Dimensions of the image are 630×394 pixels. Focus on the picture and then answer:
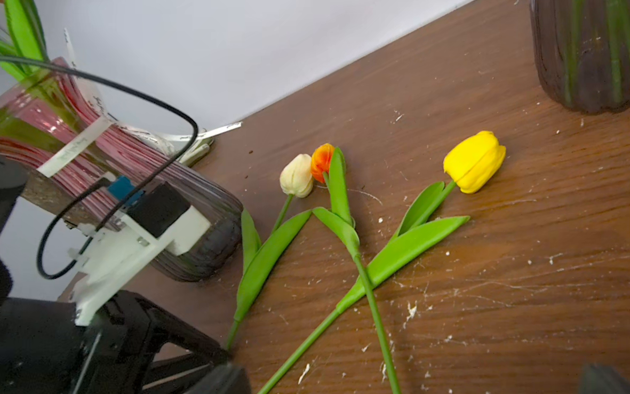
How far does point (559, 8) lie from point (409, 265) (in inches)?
7.49

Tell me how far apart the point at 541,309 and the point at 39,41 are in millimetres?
413

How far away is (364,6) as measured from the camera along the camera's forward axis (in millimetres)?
537

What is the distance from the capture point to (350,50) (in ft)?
1.964

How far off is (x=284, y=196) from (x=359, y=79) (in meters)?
0.204

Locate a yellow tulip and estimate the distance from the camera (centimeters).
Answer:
[472,160], 23.7 centimeters

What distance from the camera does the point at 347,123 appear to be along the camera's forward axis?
46.7 cm

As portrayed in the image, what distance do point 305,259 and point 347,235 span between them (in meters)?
0.062

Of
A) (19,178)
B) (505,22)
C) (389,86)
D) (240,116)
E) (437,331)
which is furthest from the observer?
(240,116)

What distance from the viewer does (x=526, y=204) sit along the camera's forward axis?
222 millimetres

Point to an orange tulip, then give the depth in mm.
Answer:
(323, 158), 385 mm

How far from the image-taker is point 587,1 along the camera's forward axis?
7.05 inches

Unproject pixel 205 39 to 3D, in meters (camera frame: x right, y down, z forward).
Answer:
(-0.183, -0.259, 0.680)

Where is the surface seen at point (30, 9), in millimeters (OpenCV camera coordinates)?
(-211, -135, 327)

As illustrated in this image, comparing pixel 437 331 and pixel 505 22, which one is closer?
pixel 437 331

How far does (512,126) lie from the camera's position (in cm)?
27.2

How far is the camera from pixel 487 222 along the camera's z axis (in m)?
0.235

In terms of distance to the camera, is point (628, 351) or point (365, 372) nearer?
point (628, 351)

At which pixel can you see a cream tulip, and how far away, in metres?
[297,174], 0.398 metres

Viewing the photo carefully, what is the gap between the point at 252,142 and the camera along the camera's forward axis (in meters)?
0.638
